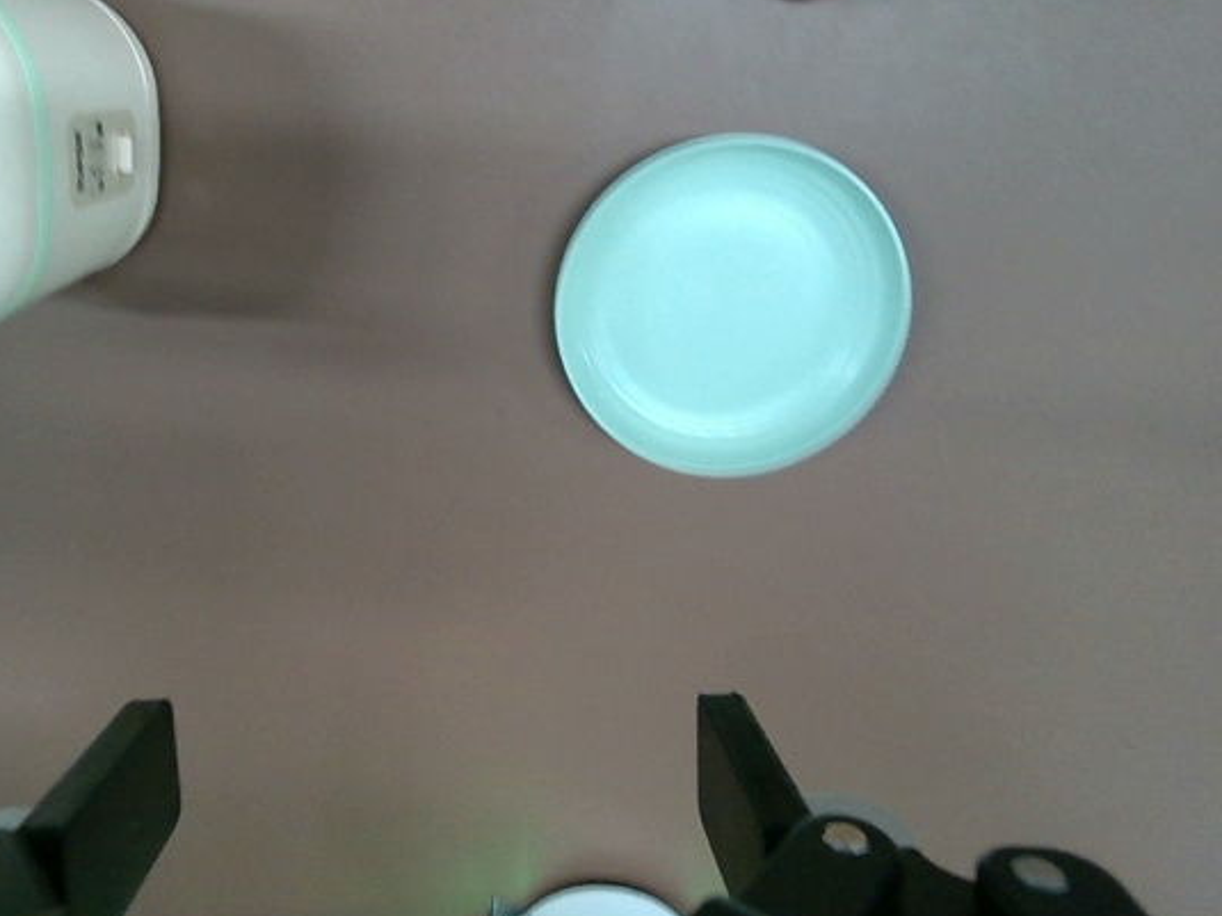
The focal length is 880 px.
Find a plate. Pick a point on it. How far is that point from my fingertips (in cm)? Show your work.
Where the fingertips would meet: at (446, 687), depth ≈ 15.5 cm
Plate: at (732, 282), depth ≈ 50.8 cm
Forward = object depth - fingertip depth = 50.8 - 15.5 = 35.3 cm
Right of the fingertips ≈ 14.3 cm
Down from the fingertips ≈ -11.3 cm
Total distance = √(forward² + right² + down²) = √(35.3² + 14.3² + (-11.3)²) = 39.7 cm
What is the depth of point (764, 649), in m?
0.601
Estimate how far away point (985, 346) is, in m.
0.520
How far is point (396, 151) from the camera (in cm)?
50.6
